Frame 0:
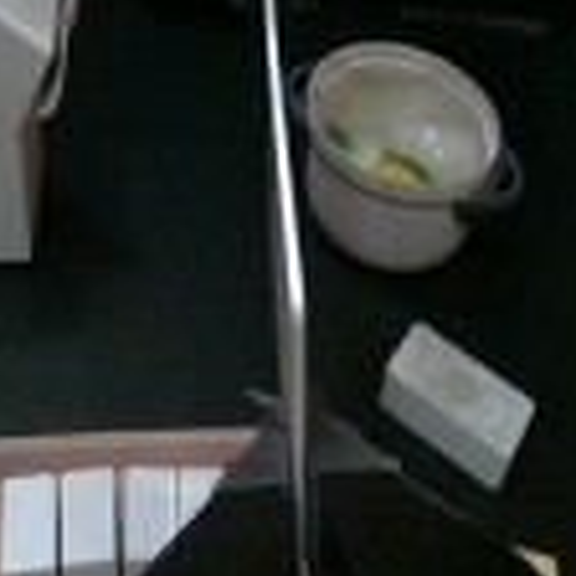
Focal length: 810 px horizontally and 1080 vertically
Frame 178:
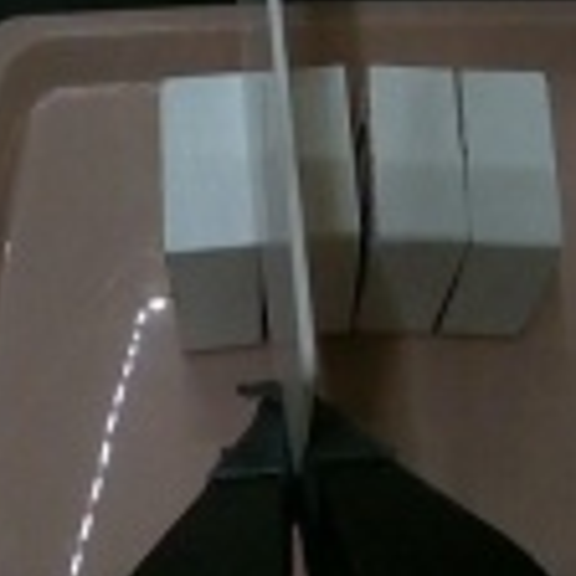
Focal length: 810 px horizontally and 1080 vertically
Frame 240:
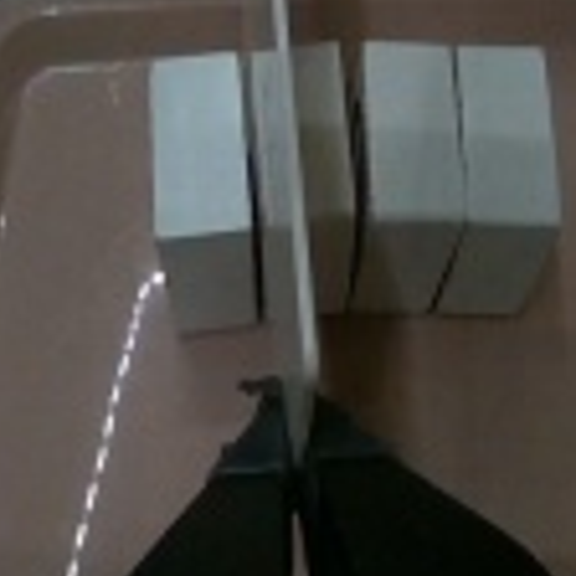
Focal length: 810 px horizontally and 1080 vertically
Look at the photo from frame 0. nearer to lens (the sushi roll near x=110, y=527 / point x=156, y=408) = The sushi roll near x=110, y=527
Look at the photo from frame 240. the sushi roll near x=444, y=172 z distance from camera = 17.3 cm
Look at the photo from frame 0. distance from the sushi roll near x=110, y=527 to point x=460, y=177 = 27.1 cm
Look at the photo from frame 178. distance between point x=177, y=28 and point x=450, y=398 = 10.5 cm
